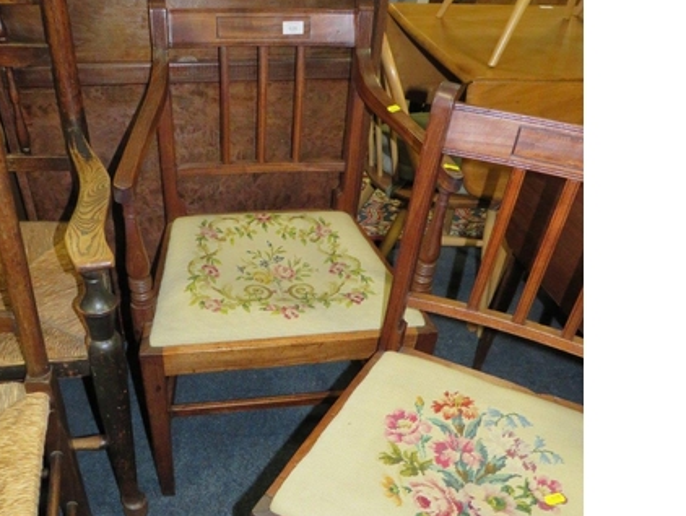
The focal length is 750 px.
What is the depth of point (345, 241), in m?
1.412
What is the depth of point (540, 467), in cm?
102.6
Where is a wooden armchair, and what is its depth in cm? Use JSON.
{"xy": [280, 222], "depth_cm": 145.1}
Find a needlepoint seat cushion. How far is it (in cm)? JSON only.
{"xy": [455, 489], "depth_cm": 100.3}
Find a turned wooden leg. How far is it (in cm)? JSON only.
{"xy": [112, 389], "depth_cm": 116.2}
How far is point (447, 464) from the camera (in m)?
1.029
